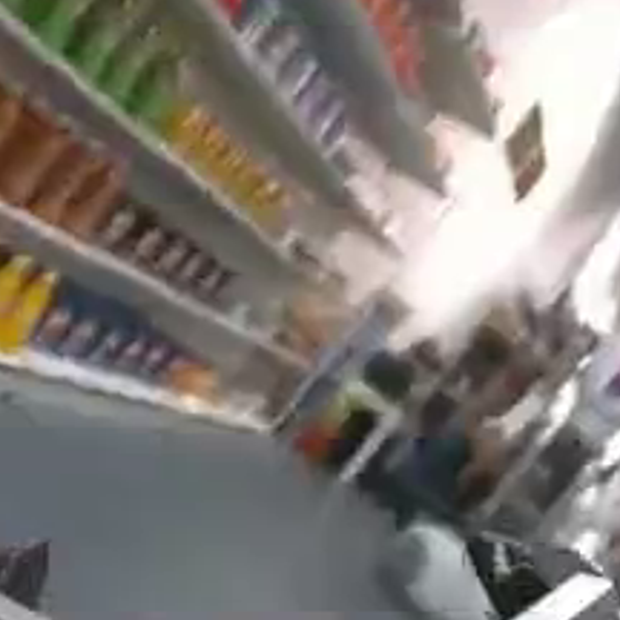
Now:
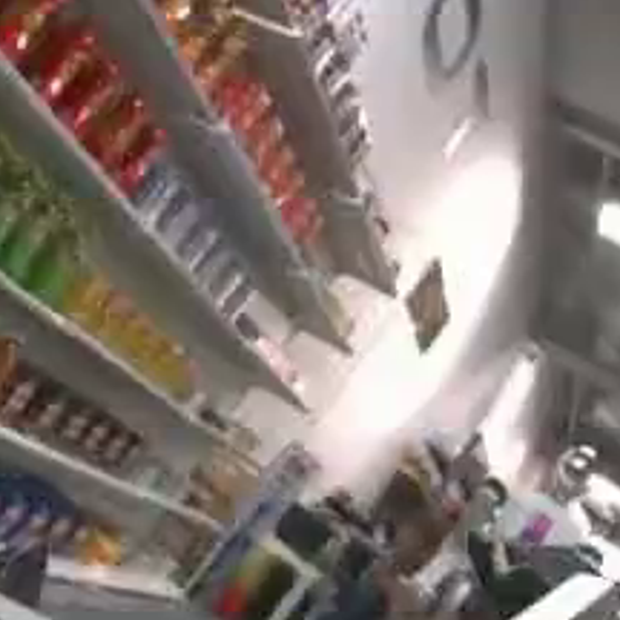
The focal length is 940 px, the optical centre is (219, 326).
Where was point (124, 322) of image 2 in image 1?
[221, 153]
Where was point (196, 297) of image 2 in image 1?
[293, 129]
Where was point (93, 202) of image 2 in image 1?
[193, 24]
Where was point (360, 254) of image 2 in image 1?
[461, 91]
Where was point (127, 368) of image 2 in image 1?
[223, 202]
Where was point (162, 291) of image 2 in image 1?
[259, 121]
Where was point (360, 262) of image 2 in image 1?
[461, 100]
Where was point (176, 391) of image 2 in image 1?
[270, 228]
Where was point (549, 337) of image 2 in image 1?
out of view
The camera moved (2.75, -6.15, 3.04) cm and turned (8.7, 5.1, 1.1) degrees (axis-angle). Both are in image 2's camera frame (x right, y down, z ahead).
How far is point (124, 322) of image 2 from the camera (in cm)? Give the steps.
In image 1: (221, 153)
Lens distortion: small
Corrected for the turn = (221, 153) rotated by (-8.7, -5.1, -1.1) degrees = (136, 298)
Parallax in y = 298 - 322 = -24 px
Pixels from centre = 298 - 326 = -28 px
Depth = (focal length * move down - pixels from centre * move ahead) / parallax = (940 * (-6.15) - (-28) * 3.04) / (-24) = (-5781 - (-85.12)) / (-24) = -5695.88 / (-24) = 237.3 cm
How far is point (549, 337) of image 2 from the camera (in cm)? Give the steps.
In image 1: out of view, so can't triangulate
Estimated depth ~ 627.9 cm
